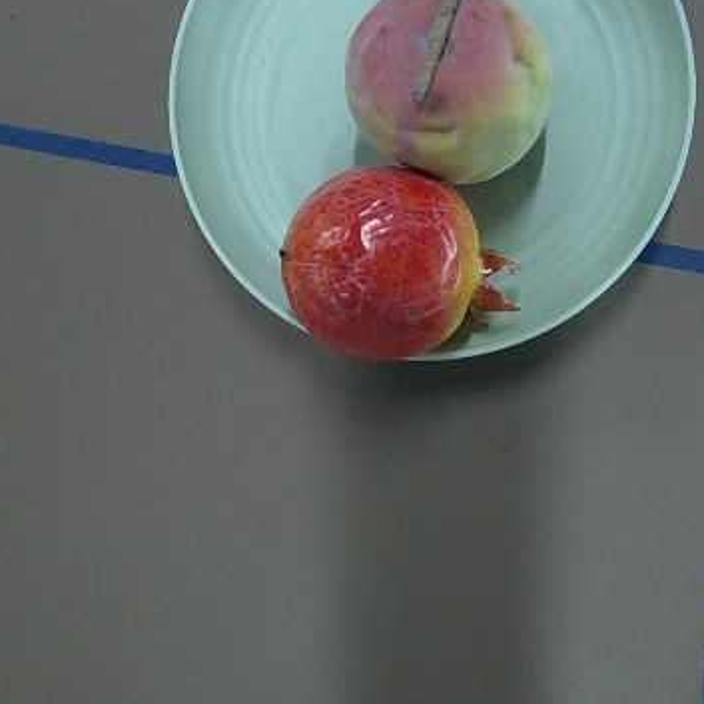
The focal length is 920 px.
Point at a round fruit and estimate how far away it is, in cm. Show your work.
Location: (381, 264)
Endpoints: (294, 310), (473, 218)
Size in pixels = √((473 − 294)² + (310 − 218)²) = 201 px
True size ≈ 8.0 cm
Depth = focal length × true size / size in pixels = 920 × 8.0 / 201 = 36.6 cm
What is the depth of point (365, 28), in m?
0.361
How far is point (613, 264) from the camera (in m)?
0.385
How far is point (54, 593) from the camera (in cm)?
43.3
